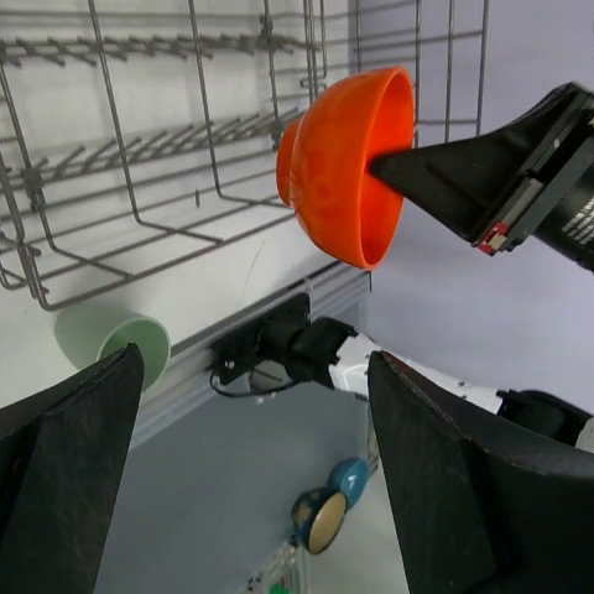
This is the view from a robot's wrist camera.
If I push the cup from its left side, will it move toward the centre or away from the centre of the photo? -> Toward the centre.
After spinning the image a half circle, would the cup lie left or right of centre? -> Right.
